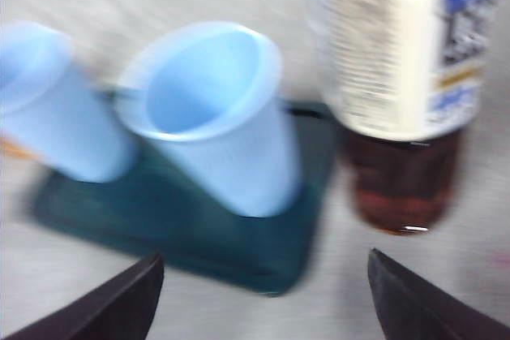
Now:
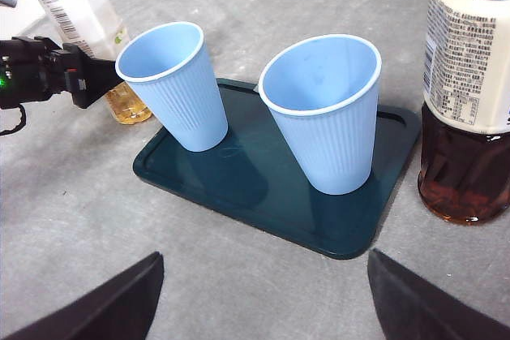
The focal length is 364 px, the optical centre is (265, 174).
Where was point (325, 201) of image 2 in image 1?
[251, 228]
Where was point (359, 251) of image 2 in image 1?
[290, 283]
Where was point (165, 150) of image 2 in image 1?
[63, 185]
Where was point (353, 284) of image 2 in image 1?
[288, 328]
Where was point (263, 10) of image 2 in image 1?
[164, 6]
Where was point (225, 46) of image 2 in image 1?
[125, 52]
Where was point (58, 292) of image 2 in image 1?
out of view
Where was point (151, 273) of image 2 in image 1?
on the gripper
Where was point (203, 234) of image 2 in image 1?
hidden
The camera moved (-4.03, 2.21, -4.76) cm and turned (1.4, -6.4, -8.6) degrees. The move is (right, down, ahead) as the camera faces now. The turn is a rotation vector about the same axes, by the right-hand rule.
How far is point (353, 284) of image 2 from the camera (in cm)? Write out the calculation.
Match in image 1: (288, 328)
Lens distortion: small
Corrected for the turn = (288, 328) rotated by (-1.4, 6.4, 8.6) degrees = (305, 345)
Disparity in y = 345 − 284 = 61 px
Pixels from centre = 345 − 174 = 171 px
Depth = (focal length × move down − pixels from centre × move ahead) / disparity = (364 × 2.21 − 171 × (-4.76)) / 61 = (804.44 − (-813.96)) / 61 = 1618.4 / 61 = 26.5 cm
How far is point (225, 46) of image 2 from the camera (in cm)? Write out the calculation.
Match in image 1: (125, 52)
Lens distortion: small
Corrected for the turn = (125, 52) rotated by (-1.4, 6.4, 8.6) degrees = (189, 50)
Disparity in x = 189 − 225 = -36 px
Pixels from centre = 189 − 265 = -76 px
Depth = (focal length × move right − pixels from centre × move ahead) / disparity = (364 × (-4.03) − (-76) × (-4.76)) / (-36) = (-1466.92 − 361.76) / (-36) = -1828.68 / (-36) = 50.8 cm
